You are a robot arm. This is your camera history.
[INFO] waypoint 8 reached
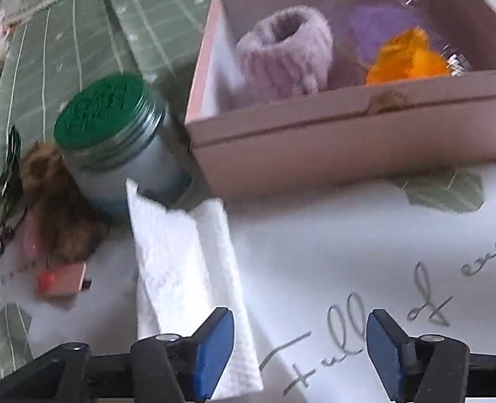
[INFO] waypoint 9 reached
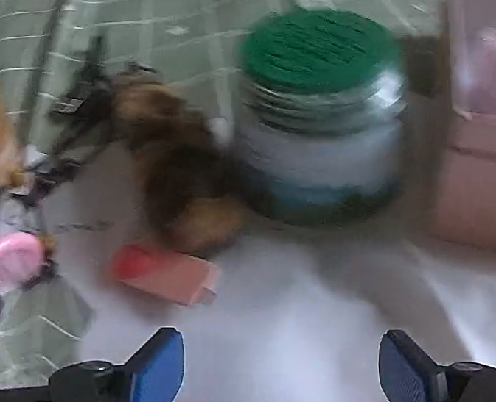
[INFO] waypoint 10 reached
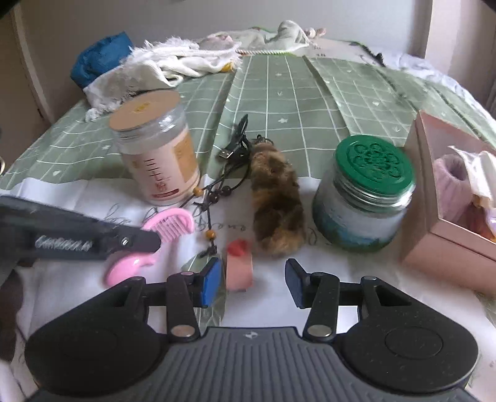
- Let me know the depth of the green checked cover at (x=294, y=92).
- Roughly 37.5 centimetres
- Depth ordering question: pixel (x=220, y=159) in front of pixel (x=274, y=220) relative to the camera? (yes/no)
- No
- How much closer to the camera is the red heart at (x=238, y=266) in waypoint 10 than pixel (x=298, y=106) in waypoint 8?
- 3.6 centimetres
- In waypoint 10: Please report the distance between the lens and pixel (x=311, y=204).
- Roughly 21.5 centimetres
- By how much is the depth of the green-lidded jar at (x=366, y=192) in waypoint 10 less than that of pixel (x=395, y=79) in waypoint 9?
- 6.6 centimetres
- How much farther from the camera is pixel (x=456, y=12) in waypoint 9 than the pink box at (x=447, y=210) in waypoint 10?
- 8.0 centimetres
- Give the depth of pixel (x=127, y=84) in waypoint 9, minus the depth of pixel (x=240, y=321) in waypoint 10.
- 13.2 centimetres
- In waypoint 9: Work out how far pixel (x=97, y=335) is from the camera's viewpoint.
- Roughly 20.8 centimetres
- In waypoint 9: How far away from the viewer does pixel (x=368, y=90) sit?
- Roughly 19.8 centimetres
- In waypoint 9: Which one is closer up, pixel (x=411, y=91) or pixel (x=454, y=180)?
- Pixel (x=454, y=180)
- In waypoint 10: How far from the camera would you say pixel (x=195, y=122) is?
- Roughly 32.5 centimetres
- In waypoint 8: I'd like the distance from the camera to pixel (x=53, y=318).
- Roughly 24.6 centimetres
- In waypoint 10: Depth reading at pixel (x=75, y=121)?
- Roughly 39.4 centimetres
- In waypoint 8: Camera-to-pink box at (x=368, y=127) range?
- Roughly 21.5 centimetres
